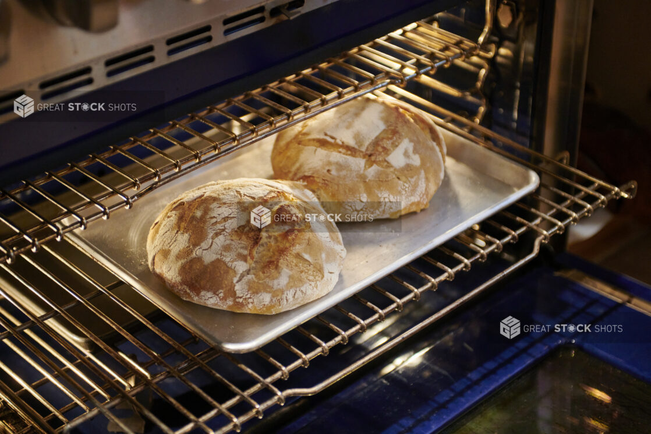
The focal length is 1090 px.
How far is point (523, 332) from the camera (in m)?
1.48
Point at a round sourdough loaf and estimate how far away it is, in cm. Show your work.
Pixel: (243, 249)
Opposite edges: (147, 239), (344, 254)
Size in the image = √((344 - 147)² + (254 - 239)²) = 198 px
Real size ≈ 23.1 cm
Distance = focal length × real size / size in the image = 1090 × 23.1 / 198 = 127.2 cm
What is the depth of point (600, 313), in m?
1.52
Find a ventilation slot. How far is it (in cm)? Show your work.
Pixel: (65, 83)
Opposite edges: (41, 95), (89, 73)
Size in the image = √((89 - 41)² + (95 - 73)²) = 53 px
Real size ≈ 4.8 cm
Distance = focal length × real size / size in the image = 1090 × 4.8 / 53 = 98.7 cm
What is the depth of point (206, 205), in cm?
130.1
